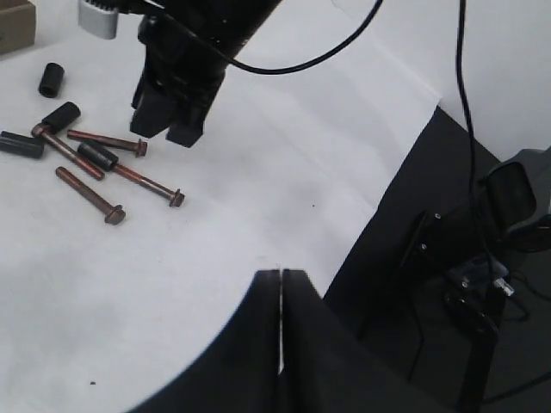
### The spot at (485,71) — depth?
29.0 inches

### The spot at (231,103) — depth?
21.3 inches

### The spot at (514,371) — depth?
20.3 inches

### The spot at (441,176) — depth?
26.3 inches

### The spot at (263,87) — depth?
23.2 inches

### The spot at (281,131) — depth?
22.0 inches

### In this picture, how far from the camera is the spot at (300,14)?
29.2 inches

